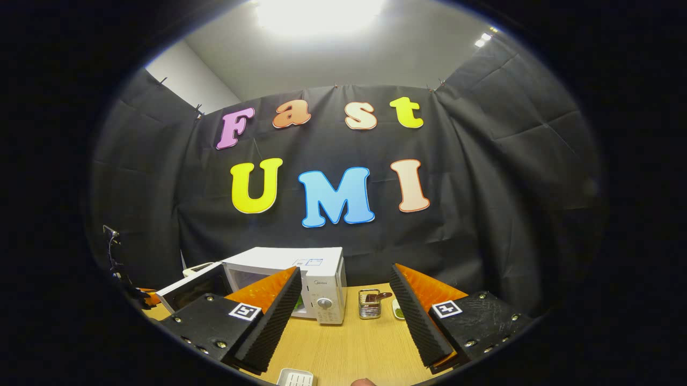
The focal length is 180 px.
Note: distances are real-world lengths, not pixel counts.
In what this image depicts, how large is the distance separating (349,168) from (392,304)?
2.331ft

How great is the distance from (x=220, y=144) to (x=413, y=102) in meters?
1.273

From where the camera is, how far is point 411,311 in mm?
83

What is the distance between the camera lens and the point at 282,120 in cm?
87.8

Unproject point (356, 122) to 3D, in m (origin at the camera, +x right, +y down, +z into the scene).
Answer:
(0.061, -0.472, 0.883)

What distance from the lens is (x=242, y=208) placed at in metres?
0.782

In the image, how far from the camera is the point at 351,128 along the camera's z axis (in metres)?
0.876

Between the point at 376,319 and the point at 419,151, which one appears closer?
the point at 376,319

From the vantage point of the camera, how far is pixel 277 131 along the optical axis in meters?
0.868

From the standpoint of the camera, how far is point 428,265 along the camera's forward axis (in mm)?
748

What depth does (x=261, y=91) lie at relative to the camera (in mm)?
1877

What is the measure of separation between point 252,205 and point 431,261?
97.7 cm

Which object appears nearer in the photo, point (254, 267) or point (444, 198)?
point (254, 267)

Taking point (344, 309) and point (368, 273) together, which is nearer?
point (344, 309)

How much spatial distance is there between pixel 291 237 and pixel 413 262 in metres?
0.623

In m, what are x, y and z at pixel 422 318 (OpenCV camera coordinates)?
(0.042, 0.076, 0.064)

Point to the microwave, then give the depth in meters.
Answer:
(326, 291), 0.394 meters

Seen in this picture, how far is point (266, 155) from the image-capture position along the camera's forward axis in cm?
84.3
